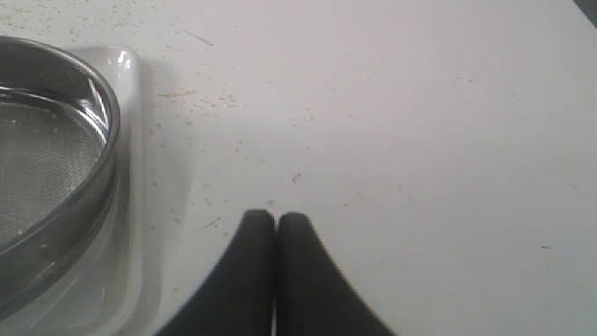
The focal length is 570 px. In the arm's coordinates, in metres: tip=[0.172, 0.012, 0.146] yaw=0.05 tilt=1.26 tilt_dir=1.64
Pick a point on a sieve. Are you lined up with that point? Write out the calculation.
Sieve: at (12, 162)
Spot straight below the gripper: below the picture
Offset right in the picture ≈ -0.169 m
Offset up in the picture ≈ 0.186 m
Picture right, in the arm's axes = (cos(yaw), sin(yaw)) = (cos(0.05), sin(0.05)) = (0.999, 0.050)
Picture up, in the arm's axes = (-sin(yaw), cos(yaw)) = (-0.050, 0.999)
Move = offset right * picture right + offset up * picture up = -0.169 * (0.999, 0.050) + 0.186 * (-0.050, 0.999) = (-0.178, 0.177) m
New position = tip + move = (0.172, 0.012) + (-0.178, 0.177) = (-0.006, 0.189) m
Distance to move = sqrt((-0.178)^2 + 0.177^2) = 0.251 m
Lined up (within 0.02 m)? 0.251 >= 0.02, so no
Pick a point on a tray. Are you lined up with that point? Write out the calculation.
Tray: at (133, 198)
Spot straight below the gripper: below the picture
Offset right in the picture ≈ -0.088 m
Offset up in the picture ≈ 0.157 m
Picture right, in the arm's axes = (cos(yaw), sin(yaw)) = (cos(0.05), sin(0.05)) = (0.999, 0.050)
Picture up, in the arm's axes = (-sin(yaw), cos(yaw)) = (-0.050, 0.999)
Move = offset right * picture right + offset up * picture up = -0.088 * (0.999, 0.050) + 0.157 * (-0.050, 0.999) = (-0.096, 0.152) m
New position = tip + move = (0.172, 0.012) + (-0.096, 0.152) = (0.076, 0.164) m
Distance to move = sqrt((-0.096)^2 + 0.152^2) = 0.180 m
Lined up (within 0.02 m)? 0.180 >= 0.02, so no
